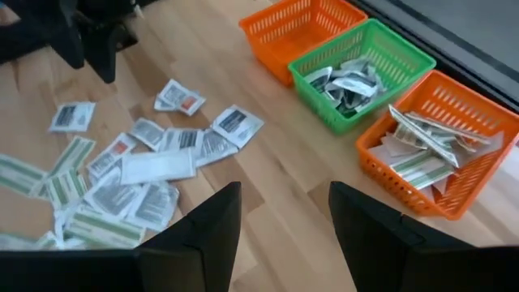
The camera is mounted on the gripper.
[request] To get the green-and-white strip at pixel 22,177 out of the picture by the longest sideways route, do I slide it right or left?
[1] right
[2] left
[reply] 1
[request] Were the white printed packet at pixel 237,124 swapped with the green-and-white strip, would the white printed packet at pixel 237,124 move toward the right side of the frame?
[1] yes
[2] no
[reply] 2
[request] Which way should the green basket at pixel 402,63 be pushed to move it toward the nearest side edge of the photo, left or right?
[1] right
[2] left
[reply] 1
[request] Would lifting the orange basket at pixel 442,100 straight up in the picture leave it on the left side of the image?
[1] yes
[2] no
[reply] 2
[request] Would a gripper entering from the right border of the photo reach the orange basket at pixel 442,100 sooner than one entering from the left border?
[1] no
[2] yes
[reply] 2
